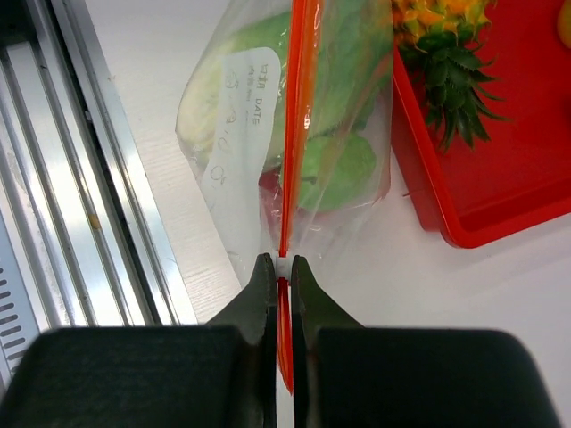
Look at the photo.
the spot at pixel (221, 280) vs the spot at pixel (546, 78) closest - the spot at pixel (221, 280)
camera-to-spot at pixel (109, 250) distance - 13 inches
distance from camera to the spot at pixel (397, 45) - 12 inches
the spot at pixel (442, 111) observed depth - 13 inches
depth to the spot at pixel (412, 291) - 14 inches
